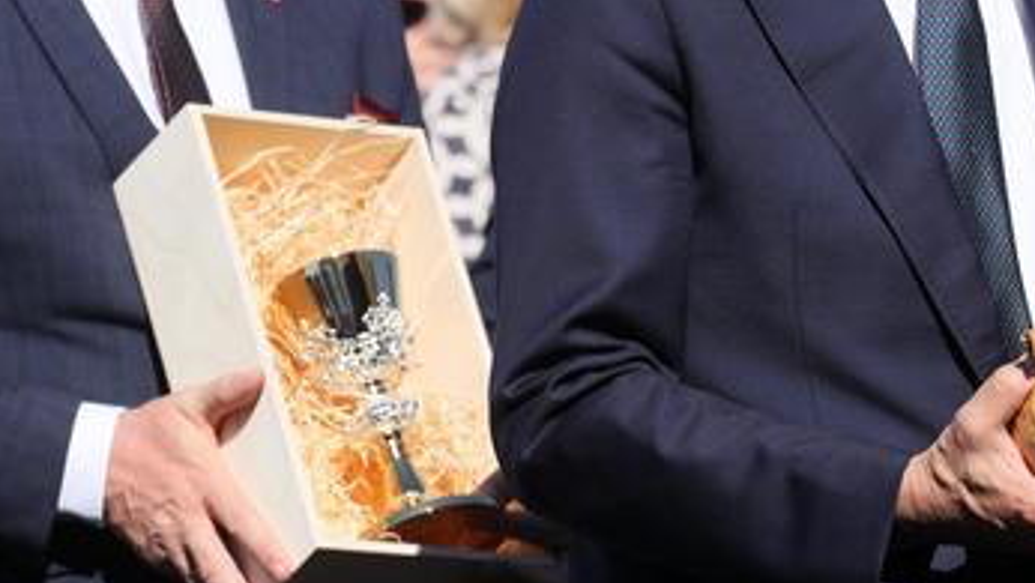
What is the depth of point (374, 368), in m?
4.523
